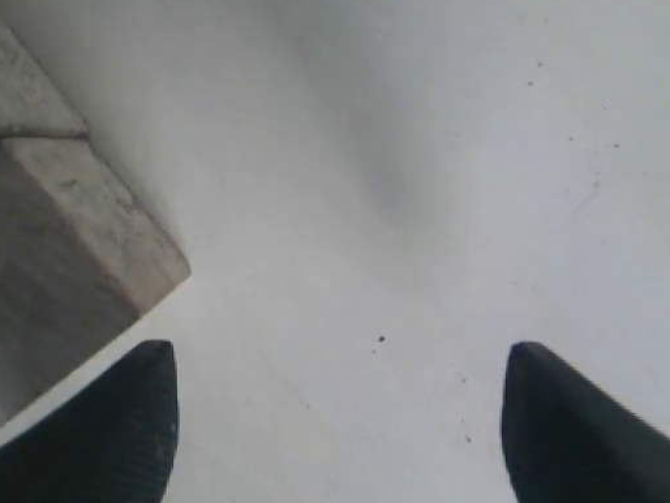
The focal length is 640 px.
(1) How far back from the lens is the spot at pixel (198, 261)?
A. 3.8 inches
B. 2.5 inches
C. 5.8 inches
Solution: C
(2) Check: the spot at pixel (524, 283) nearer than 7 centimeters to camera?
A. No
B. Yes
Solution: A
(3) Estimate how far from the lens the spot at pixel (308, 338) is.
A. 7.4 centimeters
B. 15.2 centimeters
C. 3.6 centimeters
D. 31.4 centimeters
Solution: B
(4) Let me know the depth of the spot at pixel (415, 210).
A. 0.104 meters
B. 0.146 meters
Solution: B
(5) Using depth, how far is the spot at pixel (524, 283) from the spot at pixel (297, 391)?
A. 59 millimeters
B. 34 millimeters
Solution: A
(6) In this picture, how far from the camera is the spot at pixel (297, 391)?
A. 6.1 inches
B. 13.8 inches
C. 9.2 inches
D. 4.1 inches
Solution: A
